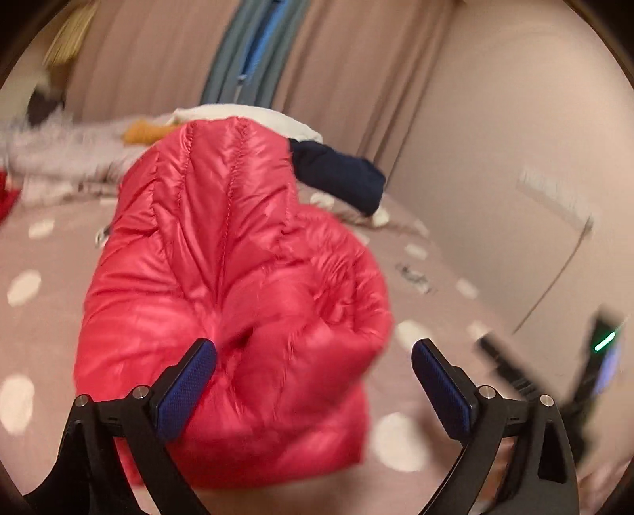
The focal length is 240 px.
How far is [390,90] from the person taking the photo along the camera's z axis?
117.4 centimetres

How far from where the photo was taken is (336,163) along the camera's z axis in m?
0.65

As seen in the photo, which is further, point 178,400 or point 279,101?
point 279,101

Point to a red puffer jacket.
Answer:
[230, 285]

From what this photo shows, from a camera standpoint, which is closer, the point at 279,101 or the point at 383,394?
the point at 383,394

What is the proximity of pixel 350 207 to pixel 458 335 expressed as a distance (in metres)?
0.44

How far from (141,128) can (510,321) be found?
62.38 inches

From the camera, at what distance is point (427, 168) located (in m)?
1.24

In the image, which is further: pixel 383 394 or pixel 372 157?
pixel 372 157

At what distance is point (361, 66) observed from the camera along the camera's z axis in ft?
3.41

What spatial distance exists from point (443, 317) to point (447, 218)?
0.91 m

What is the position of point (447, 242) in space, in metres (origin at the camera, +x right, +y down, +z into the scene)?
(0.668, -0.155, 1.113)

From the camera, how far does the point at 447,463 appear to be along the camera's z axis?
178mm

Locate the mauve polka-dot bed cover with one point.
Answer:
(40, 253)

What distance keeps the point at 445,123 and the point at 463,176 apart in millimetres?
382

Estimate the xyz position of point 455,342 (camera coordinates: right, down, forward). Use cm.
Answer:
(23.8, 12.0, 36.2)

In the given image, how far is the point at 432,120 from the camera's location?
3.845 feet

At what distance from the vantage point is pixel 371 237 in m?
0.63

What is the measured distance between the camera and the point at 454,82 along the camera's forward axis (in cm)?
96.0
